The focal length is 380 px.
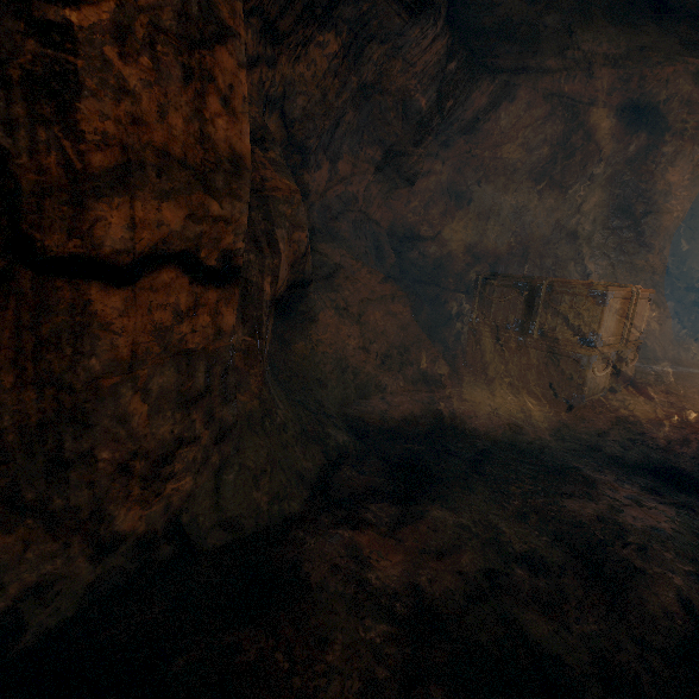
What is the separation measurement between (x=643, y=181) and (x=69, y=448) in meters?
11.5

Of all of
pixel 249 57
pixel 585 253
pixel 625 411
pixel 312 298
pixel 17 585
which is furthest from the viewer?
pixel 585 253

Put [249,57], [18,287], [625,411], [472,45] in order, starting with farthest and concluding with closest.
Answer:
[472,45] → [625,411] → [249,57] → [18,287]

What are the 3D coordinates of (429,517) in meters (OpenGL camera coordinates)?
(0.57, -1.19, -2.73)

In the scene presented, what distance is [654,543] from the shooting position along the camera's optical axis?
2535 millimetres

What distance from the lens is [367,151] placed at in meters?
6.53

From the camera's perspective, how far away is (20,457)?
62.8 inches

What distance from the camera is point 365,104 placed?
576cm

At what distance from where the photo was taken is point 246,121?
1973 mm

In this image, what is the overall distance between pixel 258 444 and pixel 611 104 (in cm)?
915

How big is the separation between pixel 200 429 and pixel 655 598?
2.77 meters

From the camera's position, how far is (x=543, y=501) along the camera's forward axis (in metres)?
3.00

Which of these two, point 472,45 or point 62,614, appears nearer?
point 62,614

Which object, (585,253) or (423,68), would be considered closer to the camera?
(423,68)

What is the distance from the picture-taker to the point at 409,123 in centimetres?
620

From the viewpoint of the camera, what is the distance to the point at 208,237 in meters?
1.93

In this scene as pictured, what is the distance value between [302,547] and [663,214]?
1084 centimetres

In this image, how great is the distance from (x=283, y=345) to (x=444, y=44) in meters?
4.73

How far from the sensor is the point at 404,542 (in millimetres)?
2474

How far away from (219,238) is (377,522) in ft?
6.73

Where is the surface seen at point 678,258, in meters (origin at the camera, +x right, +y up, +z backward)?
(14.97, 4.15, -17.14)

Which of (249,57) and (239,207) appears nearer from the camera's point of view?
(239,207)

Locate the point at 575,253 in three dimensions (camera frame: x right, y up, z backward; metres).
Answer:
(5.98, 2.53, -9.96)
